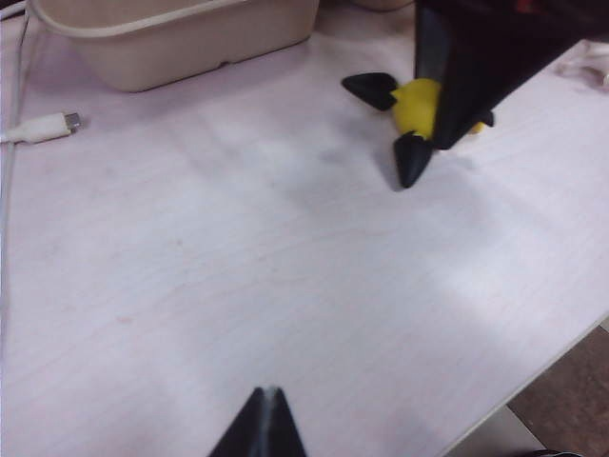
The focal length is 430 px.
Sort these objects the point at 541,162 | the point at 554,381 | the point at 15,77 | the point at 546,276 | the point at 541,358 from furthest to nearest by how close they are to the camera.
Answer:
the point at 554,381
the point at 15,77
the point at 541,162
the point at 546,276
the point at 541,358

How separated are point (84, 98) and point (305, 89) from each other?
0.452 ft

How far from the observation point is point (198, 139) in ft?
0.798

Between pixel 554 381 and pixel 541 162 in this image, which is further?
pixel 554 381

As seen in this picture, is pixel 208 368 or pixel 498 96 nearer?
pixel 208 368

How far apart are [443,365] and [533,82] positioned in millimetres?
198

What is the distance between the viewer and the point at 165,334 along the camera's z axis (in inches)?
6.76

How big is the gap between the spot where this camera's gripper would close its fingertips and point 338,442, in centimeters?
6.5

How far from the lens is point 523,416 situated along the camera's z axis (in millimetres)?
818

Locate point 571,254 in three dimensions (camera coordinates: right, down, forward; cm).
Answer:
(11.4, 1.1, 19.1)

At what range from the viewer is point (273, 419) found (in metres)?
0.085

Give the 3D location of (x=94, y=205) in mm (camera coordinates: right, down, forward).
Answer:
(-108, -12, 215)

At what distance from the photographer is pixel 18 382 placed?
0.161 meters

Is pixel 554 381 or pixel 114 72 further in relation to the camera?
pixel 554 381

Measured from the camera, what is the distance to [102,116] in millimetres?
258

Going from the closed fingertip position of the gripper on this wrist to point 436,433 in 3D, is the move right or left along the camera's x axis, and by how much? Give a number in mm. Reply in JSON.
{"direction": "right", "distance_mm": 51}

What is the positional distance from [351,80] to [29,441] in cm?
21.0

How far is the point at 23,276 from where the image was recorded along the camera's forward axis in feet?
0.624

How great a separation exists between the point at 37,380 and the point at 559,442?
35.20 inches

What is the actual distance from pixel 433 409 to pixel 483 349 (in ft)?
0.103

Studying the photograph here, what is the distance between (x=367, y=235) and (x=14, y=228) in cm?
16.8

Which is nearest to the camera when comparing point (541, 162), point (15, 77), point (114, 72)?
point (541, 162)

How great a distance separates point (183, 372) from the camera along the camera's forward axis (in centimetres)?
16.2

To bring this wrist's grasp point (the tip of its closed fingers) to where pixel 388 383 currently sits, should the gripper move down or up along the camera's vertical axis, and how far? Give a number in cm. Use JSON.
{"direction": "down", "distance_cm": 1.8}

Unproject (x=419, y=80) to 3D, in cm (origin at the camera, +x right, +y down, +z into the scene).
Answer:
(5.5, -7.7, 22.4)

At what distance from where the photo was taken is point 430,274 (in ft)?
0.610

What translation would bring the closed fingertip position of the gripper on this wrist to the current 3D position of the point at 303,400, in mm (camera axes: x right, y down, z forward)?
(6, 23, 60)
